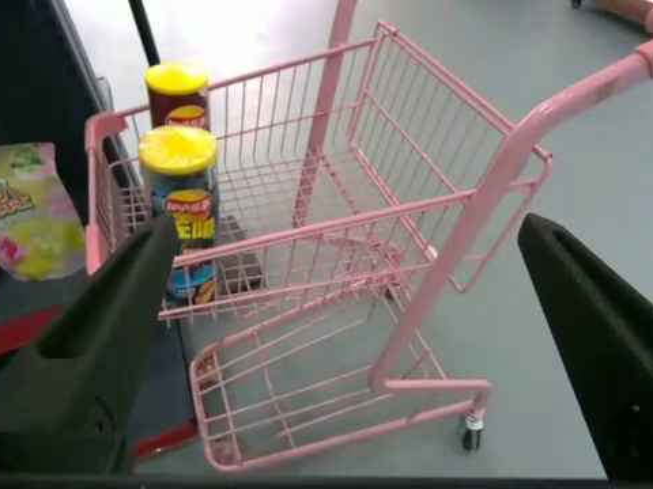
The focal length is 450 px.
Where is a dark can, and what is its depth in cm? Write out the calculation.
Position in the image: (174, 79)
Edges: (148, 96), (207, 96)
Size in the image = 207 − 148 = 59 px
Real size ≈ 6.2 cm
Depth = focal length × real size / size in the image = 450 × 6.2 / 59 = 47.3 cm
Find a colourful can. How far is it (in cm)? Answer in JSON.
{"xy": [178, 148], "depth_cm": 38.6}
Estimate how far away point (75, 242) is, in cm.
66.6
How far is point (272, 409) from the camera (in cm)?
99.8
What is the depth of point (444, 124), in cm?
181.3
